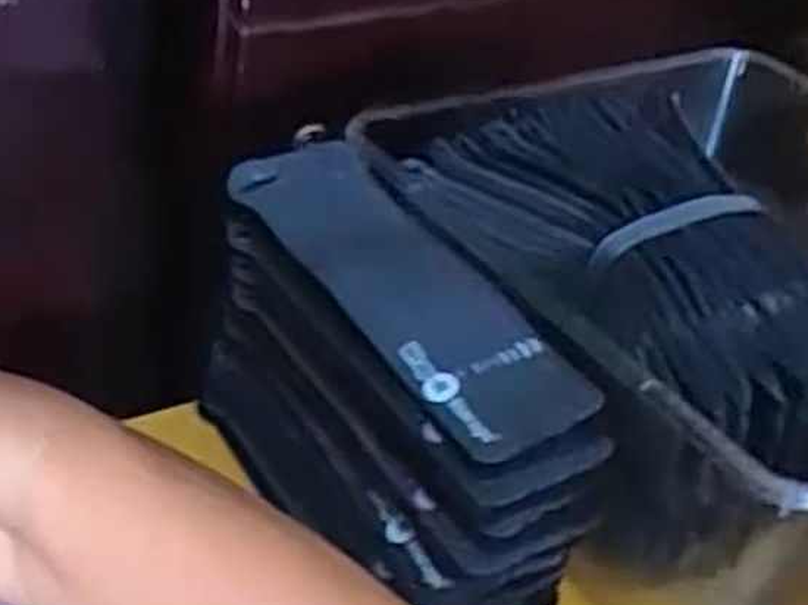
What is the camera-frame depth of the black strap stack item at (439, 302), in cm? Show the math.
Edges: (266, 158), (551, 440)
Physical size parallel to the image plane ≈ 17.1 cm
Apparent size = √((551 − 266)² + (440 − 158)²) = 401 px
Focal length ≈ 1140 px
Distance = focal length × physical size ÷ apparent size = 1140 × 17.1 ÷ 401 = 48.6 cm
